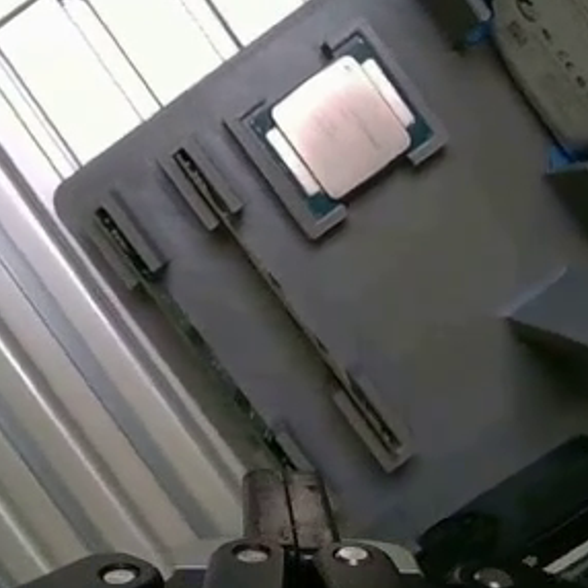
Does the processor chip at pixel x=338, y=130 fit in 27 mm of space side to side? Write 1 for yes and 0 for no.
0
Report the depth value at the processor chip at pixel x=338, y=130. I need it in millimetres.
299
